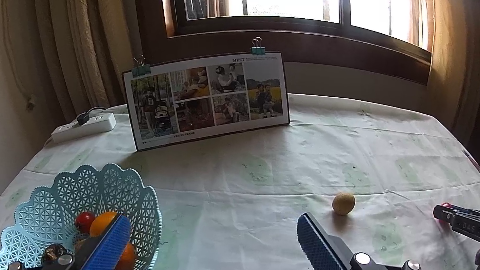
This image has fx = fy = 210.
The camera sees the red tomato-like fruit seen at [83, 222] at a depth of 8 inches.
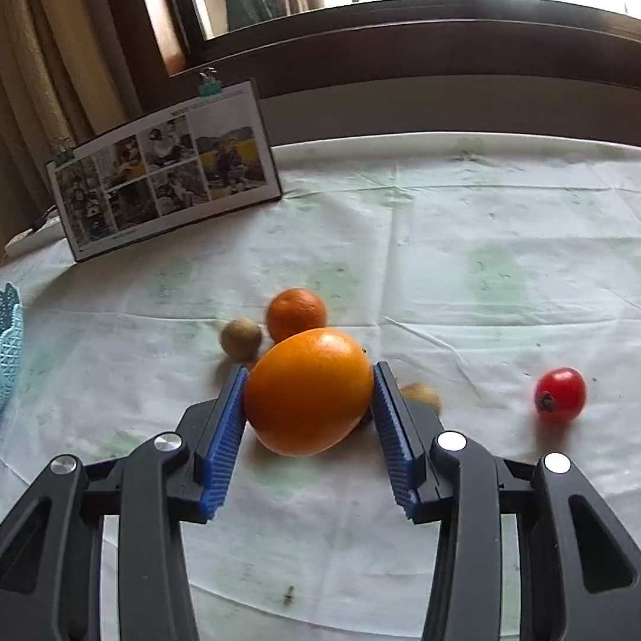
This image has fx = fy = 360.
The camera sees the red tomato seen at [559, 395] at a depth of 5 inches.
